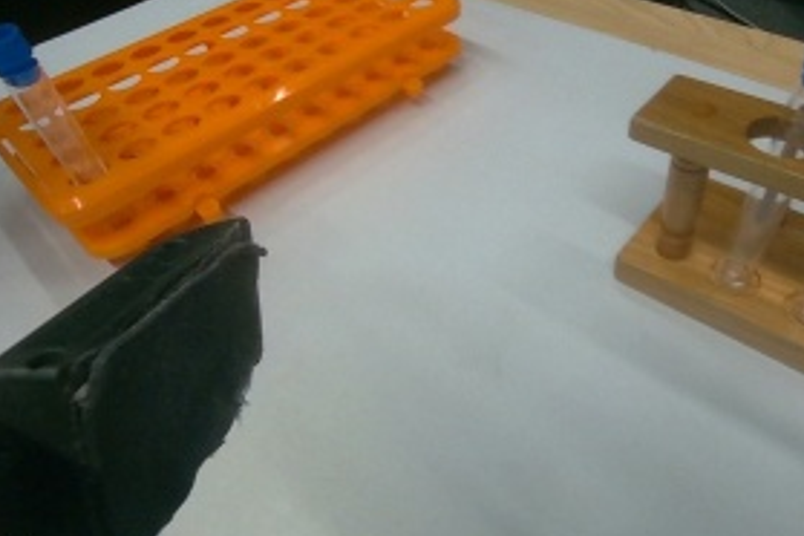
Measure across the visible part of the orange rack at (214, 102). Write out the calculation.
True size: about 23.4 cm
Opposite edges: (32, 192), (455, 10)
Size in pixels = sqrt((455 - 32)^2 + (192 - 10)^2) = 460 px
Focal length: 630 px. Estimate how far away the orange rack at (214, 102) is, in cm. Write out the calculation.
Distance = focal length * true size / size in pixels = 630 * 23.4 / 460 = 32.0 cm
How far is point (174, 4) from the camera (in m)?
0.52
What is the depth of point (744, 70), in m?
0.42
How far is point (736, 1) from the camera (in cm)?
178.7
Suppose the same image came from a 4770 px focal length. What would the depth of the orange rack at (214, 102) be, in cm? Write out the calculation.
Distance = focal length * true size / size in pixels = 4770 * 23.4 / 460 = 242.6 cm
